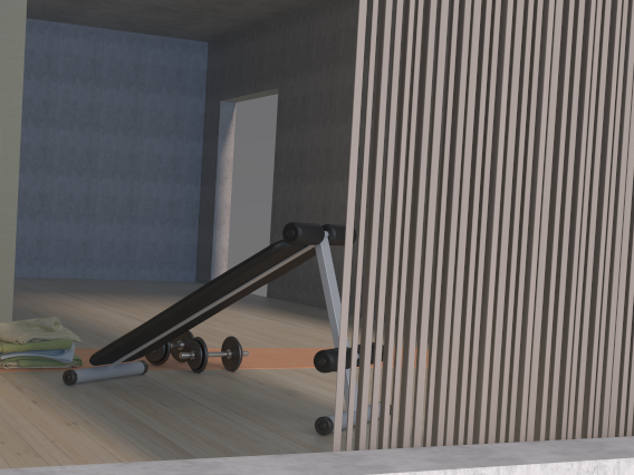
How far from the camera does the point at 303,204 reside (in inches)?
361

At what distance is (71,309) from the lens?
734cm

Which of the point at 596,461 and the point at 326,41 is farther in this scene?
the point at 326,41

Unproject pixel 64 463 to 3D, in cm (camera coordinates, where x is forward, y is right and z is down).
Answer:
(285, -74, 67)

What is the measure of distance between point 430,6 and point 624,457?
1.10 meters

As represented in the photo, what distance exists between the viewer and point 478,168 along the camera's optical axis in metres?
2.30

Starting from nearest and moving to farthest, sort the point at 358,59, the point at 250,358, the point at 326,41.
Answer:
the point at 358,59 → the point at 250,358 → the point at 326,41

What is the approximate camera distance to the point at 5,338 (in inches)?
175

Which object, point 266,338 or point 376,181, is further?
point 266,338

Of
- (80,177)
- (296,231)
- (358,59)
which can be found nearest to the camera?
(358,59)

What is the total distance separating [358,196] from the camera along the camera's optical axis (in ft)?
27.3

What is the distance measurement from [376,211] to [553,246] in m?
0.50

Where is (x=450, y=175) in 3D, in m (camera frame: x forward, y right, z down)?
(2.31, 0.30, -0.14)

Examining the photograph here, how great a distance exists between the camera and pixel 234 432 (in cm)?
345

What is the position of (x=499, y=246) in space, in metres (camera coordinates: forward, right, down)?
(2.37, 0.42, 0.02)

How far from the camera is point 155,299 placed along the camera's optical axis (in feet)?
28.5

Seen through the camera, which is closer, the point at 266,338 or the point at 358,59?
the point at 358,59

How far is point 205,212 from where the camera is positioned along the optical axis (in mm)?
11214

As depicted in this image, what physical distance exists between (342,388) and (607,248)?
31.6 inches

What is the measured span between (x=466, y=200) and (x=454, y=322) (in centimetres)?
28

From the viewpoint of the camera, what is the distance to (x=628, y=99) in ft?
8.24

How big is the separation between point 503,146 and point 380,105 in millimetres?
383

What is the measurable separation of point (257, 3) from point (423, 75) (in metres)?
7.29
